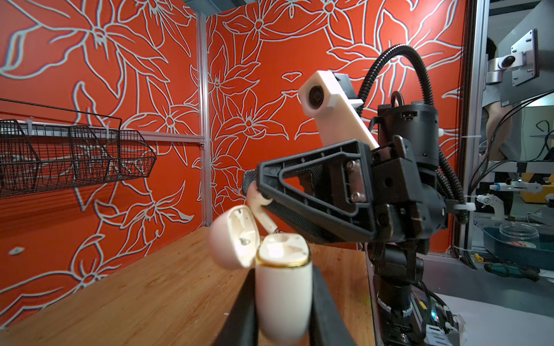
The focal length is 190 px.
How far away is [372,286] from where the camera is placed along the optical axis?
50.7 cm

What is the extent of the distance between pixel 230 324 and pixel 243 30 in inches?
39.49

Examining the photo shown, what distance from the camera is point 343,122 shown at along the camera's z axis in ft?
0.575

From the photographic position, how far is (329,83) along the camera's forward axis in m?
0.171

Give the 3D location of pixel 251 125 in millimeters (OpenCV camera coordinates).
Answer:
(-134, -171, 878)

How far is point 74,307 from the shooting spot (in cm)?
45.0

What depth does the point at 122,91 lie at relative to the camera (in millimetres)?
613

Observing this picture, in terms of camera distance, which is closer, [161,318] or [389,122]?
[389,122]

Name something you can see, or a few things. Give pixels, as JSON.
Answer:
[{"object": "case lid", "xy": [234, 239]}]

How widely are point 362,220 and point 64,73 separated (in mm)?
745

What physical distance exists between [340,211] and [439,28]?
82.9 centimetres

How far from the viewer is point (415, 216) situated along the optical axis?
0.118 meters

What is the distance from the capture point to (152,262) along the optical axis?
62.5 cm

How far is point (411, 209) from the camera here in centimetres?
12.1

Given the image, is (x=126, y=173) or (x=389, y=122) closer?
(x=389, y=122)

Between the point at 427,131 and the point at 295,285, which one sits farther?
the point at 427,131

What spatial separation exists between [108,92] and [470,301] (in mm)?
1089

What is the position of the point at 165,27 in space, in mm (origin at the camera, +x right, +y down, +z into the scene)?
(-447, -497, 742)
